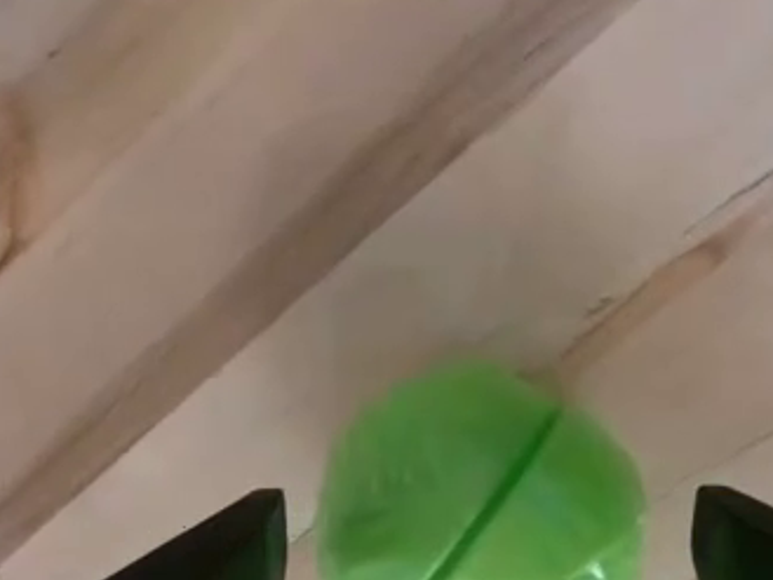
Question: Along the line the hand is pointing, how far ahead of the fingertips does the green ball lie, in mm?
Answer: ~5 mm.

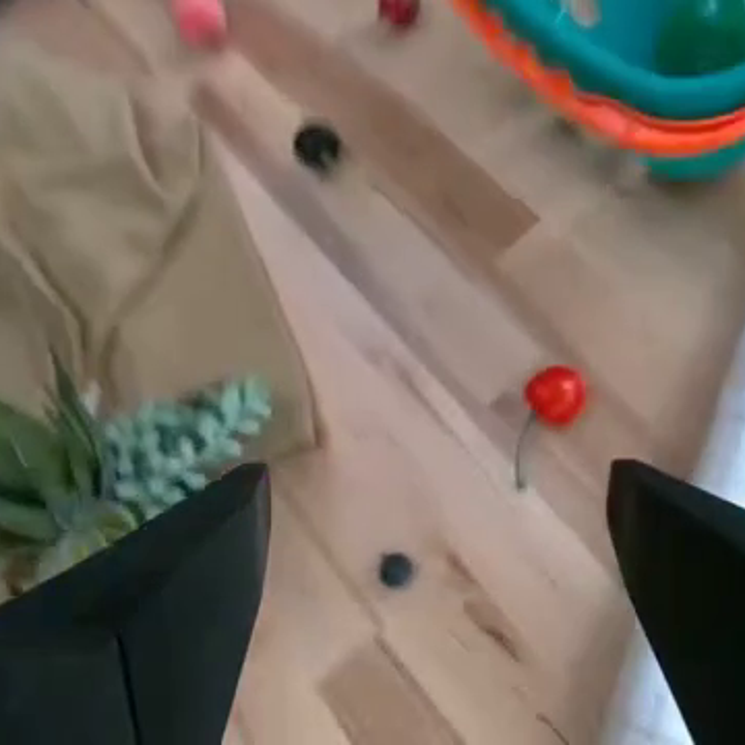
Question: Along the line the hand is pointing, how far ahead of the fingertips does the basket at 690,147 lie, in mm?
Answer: ~135 mm.

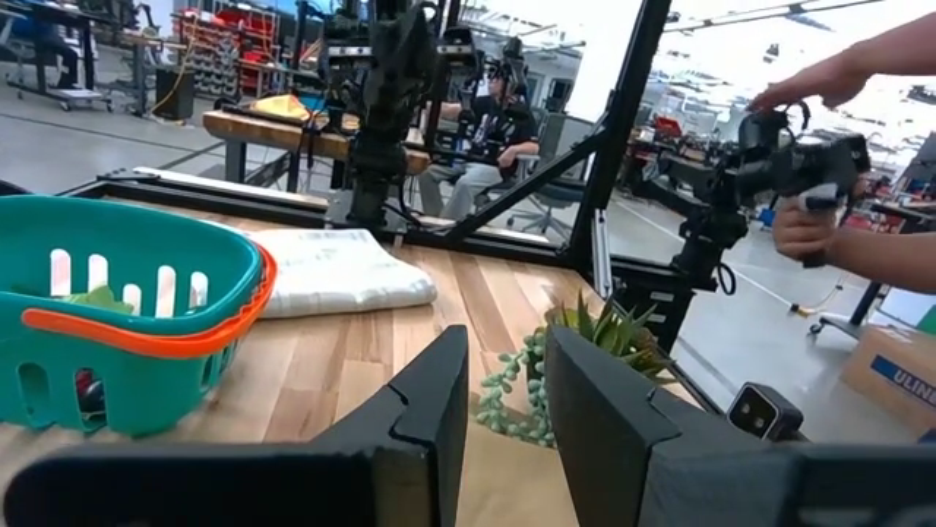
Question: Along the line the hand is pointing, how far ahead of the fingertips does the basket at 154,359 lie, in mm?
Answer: ~135 mm.

